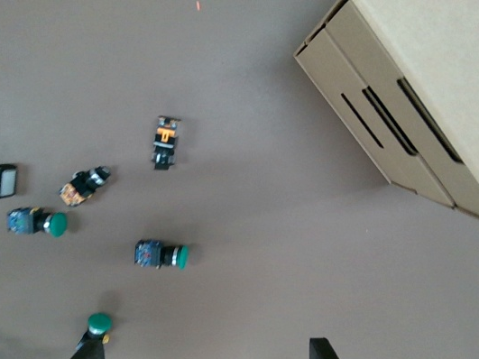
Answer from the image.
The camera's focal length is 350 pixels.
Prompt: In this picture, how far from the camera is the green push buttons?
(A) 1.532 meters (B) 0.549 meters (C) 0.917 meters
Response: B

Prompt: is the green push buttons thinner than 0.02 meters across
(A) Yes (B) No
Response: B

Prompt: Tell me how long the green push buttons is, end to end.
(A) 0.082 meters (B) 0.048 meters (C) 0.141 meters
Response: A

